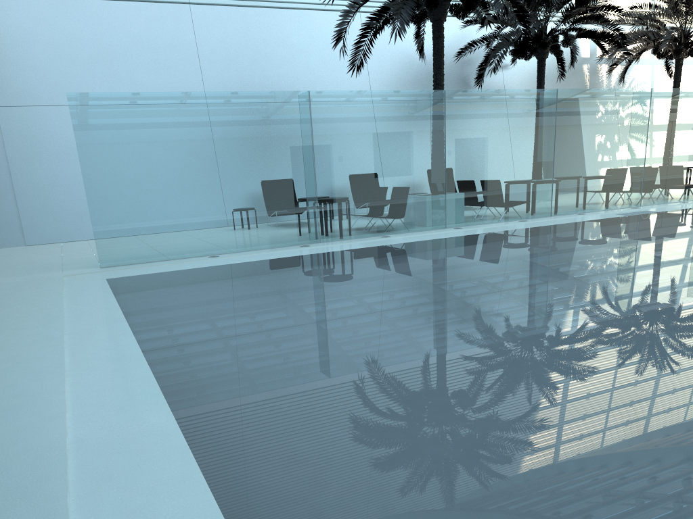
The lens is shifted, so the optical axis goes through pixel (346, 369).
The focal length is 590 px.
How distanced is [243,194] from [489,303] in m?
6.06

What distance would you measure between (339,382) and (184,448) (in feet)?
3.96

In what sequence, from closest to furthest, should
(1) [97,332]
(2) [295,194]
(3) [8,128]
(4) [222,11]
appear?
(1) [97,332], (2) [295,194], (3) [8,128], (4) [222,11]

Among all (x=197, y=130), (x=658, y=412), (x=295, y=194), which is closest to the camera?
(x=658, y=412)

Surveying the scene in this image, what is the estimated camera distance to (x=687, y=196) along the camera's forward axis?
15056 millimetres

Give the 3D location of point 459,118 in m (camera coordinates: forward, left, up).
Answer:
(11.75, -2.26, 5.00)

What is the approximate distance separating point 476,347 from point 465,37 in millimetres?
18084

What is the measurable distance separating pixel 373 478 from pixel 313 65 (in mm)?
17050

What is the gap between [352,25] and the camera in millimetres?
17395

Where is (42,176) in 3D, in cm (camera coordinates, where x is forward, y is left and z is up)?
(1442, 742, 471)

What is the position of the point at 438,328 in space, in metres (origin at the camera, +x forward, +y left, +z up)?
(5.06, -0.79, 0.35)

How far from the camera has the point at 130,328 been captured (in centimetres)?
575

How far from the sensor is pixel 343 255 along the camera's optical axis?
9787 mm

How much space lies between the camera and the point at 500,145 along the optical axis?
12.3m

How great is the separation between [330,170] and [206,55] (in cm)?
761

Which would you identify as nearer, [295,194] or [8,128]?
[295,194]

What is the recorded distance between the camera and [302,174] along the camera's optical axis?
10.7 meters

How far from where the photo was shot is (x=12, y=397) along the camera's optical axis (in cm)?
392

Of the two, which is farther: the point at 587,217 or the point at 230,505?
the point at 587,217

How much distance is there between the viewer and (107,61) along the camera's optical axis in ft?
48.7

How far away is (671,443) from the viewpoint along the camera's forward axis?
112 inches

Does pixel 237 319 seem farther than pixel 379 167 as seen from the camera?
No

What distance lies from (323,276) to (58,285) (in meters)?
3.75
